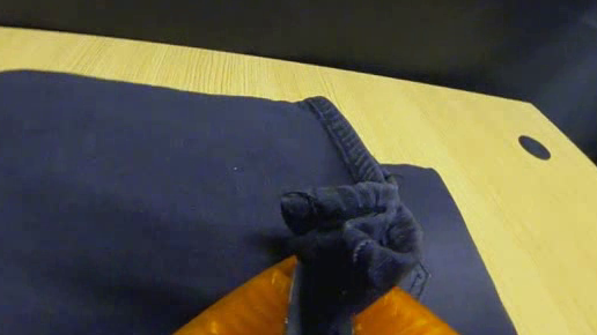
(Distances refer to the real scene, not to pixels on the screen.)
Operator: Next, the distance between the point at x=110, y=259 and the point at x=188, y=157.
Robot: 0.091 metres.
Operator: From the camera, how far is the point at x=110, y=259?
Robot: 0.151 metres.
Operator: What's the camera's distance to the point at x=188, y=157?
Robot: 0.220 metres.
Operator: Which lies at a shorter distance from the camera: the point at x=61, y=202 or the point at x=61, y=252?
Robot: The point at x=61, y=252.
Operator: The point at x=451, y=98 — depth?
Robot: 0.429 metres.
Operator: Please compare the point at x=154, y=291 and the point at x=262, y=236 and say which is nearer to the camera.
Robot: The point at x=154, y=291.
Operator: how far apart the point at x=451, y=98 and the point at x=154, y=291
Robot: 0.414 metres.
